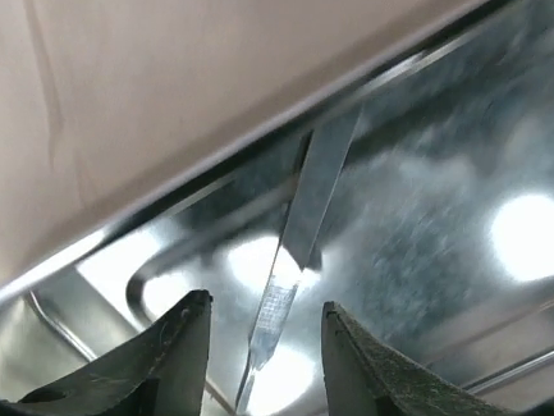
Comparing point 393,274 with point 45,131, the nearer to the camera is point 45,131.
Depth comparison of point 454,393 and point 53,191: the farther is point 53,191.
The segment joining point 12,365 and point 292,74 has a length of 13.7 centimetres.
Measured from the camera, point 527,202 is 16.3 centimetres away.
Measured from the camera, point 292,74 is 13.7 centimetres away.
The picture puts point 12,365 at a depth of 16.9 centimetres.
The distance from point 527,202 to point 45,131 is 14.8 centimetres.
